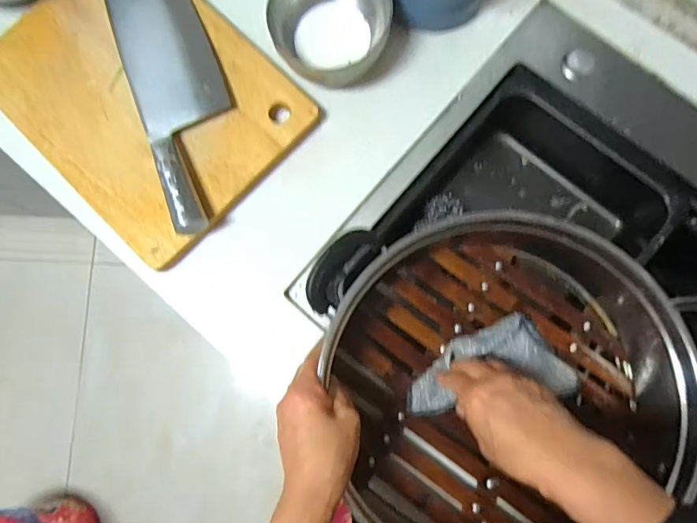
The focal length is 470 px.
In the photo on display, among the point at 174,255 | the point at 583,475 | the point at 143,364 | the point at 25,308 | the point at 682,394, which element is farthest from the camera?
the point at 25,308

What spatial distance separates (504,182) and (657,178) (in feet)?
0.547

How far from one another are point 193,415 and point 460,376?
1.048 metres

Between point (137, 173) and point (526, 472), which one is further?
point (137, 173)

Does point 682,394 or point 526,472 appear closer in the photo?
point 526,472

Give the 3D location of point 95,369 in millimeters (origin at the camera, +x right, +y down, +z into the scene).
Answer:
(-710, 304, 1272)

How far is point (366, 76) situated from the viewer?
0.534 m

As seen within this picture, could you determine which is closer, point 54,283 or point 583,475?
point 583,475

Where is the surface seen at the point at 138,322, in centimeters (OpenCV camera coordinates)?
(-58.8, 17.1, 127.9)

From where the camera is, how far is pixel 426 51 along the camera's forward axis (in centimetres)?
54.5

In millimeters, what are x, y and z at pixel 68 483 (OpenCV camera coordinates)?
(-752, 598, 1195)

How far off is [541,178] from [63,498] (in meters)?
1.315

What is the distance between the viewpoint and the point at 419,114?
0.536 metres

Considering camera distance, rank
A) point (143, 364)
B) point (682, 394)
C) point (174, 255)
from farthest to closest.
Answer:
point (143, 364) > point (174, 255) > point (682, 394)

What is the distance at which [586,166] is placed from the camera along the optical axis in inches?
24.53

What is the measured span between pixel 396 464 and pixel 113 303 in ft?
3.550

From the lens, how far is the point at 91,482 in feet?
3.981

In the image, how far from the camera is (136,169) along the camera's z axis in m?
0.522

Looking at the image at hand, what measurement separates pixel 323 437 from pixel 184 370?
1.033 metres

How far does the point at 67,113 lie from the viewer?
529 millimetres

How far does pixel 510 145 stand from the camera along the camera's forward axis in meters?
0.629

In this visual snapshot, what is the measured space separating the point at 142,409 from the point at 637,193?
4.121 feet

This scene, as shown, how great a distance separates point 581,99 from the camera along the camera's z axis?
1.823ft
